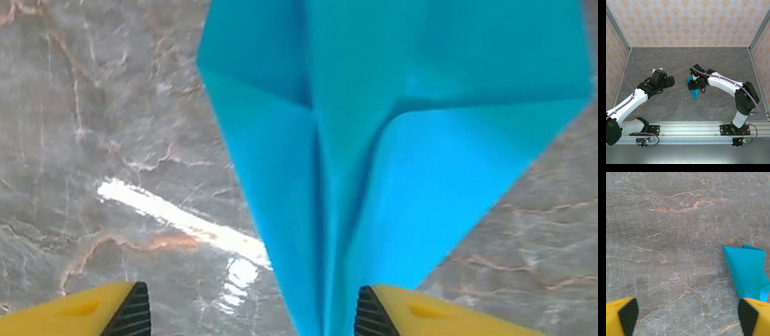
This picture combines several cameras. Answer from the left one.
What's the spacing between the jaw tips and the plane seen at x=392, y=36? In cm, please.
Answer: Approximately 9.0 cm
